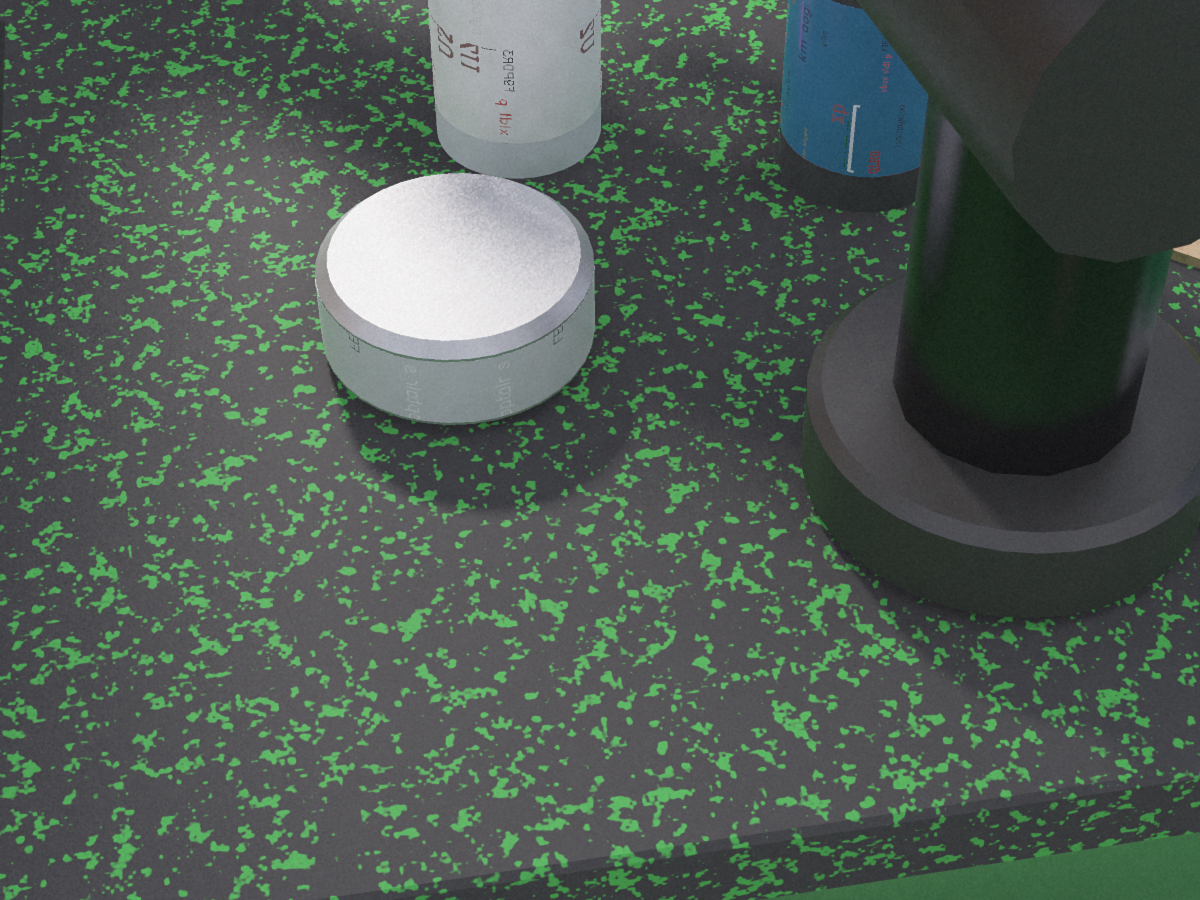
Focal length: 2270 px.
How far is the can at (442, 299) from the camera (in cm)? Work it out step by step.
Real size: about 8.3 cm
Edges: (317, 299), (594, 299)
Apparent size = 594 - 317 = 277 px
Distance from the camera = focal length * real size / apparent size = 2270 * 8.3 / 277 = 68.0 cm
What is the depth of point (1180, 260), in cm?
73.8
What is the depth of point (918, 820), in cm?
59.0
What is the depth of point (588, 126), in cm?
77.1
